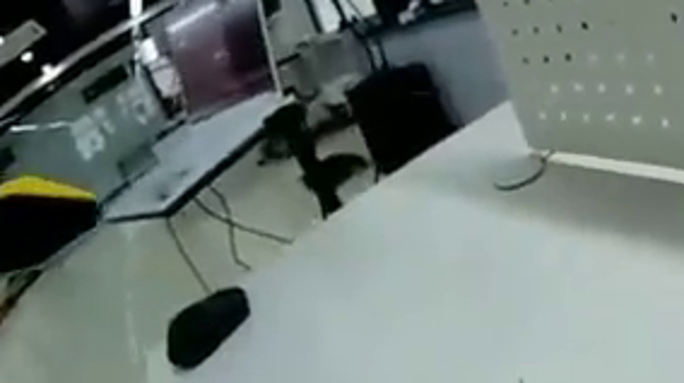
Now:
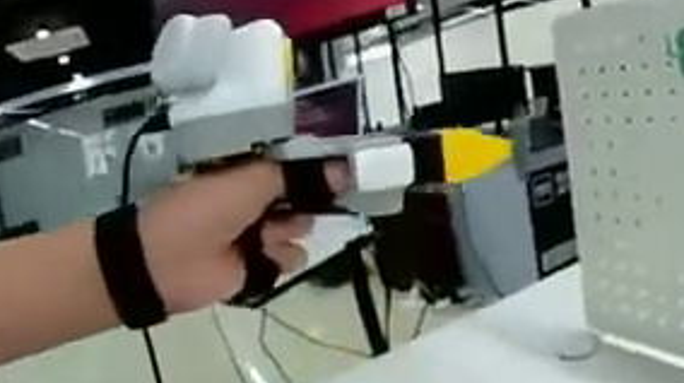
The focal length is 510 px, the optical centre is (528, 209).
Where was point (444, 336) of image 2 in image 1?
[370, 195]
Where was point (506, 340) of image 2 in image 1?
[439, 183]
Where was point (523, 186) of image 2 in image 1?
hidden
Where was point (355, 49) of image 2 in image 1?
out of view
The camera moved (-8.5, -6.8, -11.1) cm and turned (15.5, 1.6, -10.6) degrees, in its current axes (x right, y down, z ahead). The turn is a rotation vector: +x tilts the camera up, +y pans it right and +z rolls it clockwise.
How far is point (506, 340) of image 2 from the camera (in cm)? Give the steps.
In image 1: (439, 183)
Lens distortion: small
With the camera's turn undone = (439, 183) rotated by (-15.5, -1.6, 10.6) degrees = (416, 304)
Disparity in x = 416 - 506 = -90 px
Pixels from centre = 416 - 528 = -112 px
Depth = (focal length × move right - pixels from centre × move ahead) / disparity = (510 × (-8.5) - (-112) × (-11.1)) / (-90) = (-4335 - 1243.2) / (-90) = -5578.2 / (-90) = 62.0 cm
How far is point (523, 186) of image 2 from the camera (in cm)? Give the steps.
In image 1: hidden, so can't triangulate
Depth ≈ 237.0 cm
